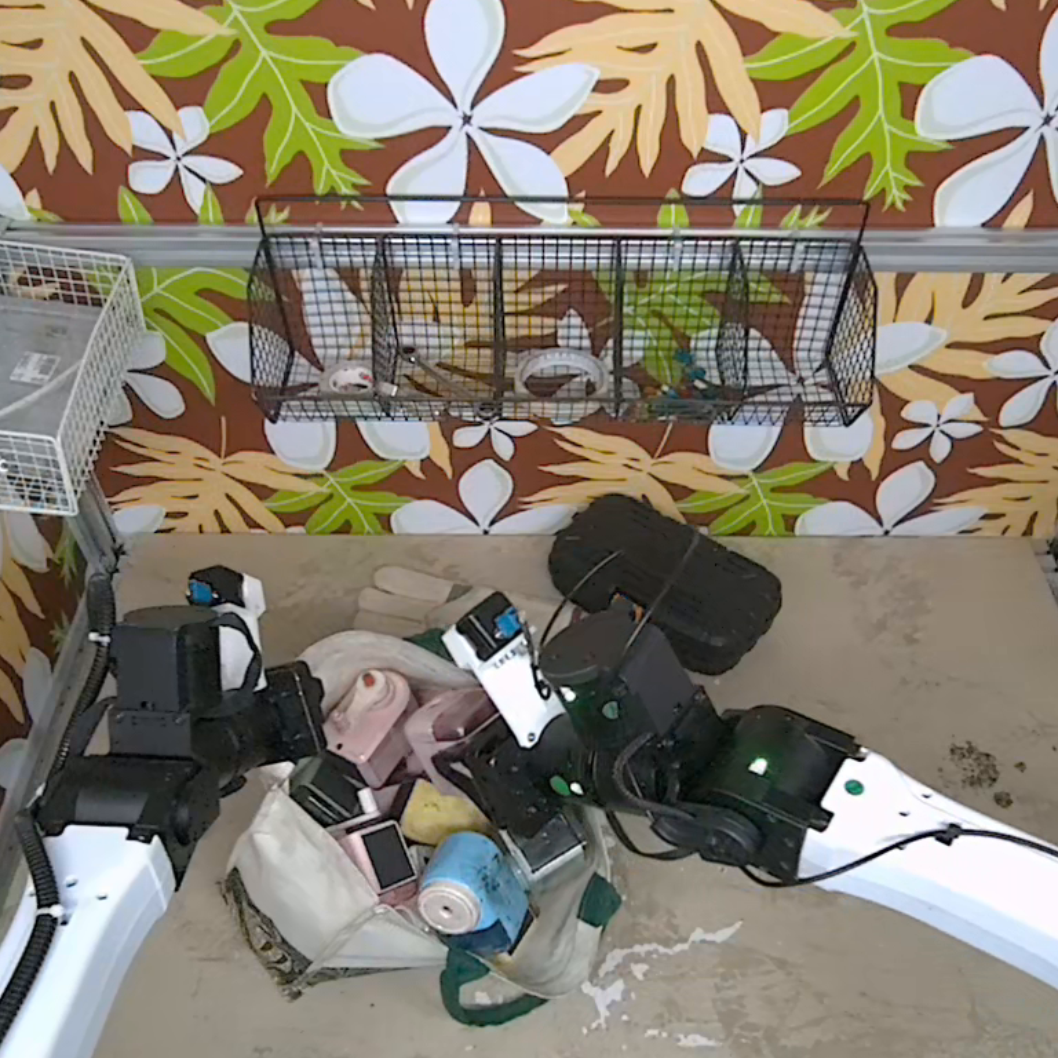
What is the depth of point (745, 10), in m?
0.81
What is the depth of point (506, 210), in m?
0.94
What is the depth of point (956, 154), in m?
0.90
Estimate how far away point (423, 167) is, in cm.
91.3
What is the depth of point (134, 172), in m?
0.91
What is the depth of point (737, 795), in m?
0.52
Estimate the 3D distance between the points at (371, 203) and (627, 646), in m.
0.60
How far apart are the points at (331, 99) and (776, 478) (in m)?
0.63
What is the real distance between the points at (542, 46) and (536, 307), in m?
0.23
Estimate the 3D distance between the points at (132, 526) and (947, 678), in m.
0.98
